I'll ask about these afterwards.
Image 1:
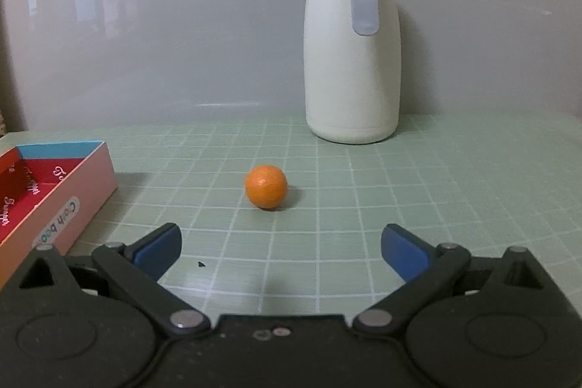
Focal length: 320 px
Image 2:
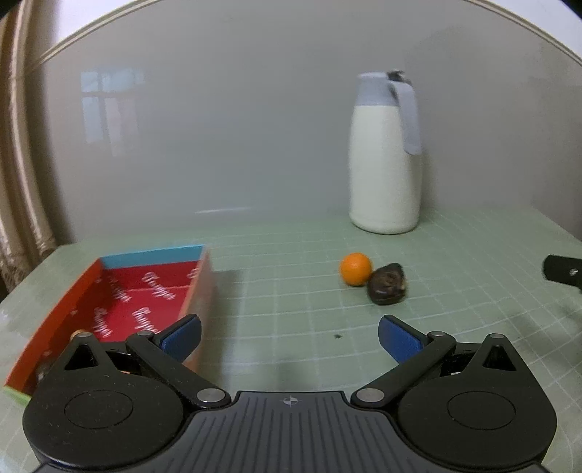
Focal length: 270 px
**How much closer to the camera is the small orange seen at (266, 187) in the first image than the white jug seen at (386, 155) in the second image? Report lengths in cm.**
10 cm.

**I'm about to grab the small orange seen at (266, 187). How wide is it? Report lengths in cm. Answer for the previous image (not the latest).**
4 cm.

